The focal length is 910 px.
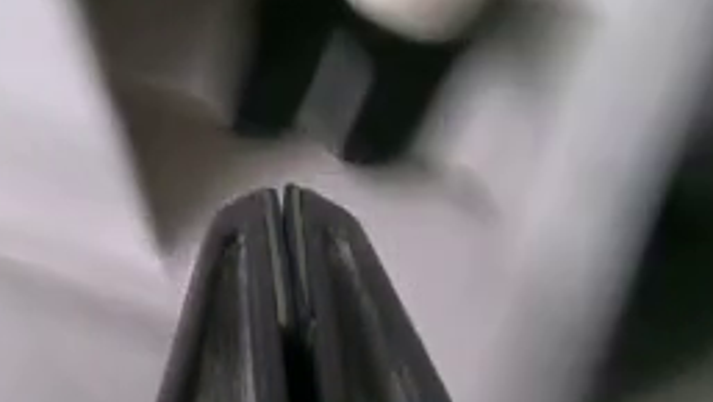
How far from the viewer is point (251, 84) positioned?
69.5cm

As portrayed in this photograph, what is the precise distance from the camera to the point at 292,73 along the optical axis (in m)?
0.688

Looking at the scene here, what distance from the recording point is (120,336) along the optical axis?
109.2 centimetres

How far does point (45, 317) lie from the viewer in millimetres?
1101
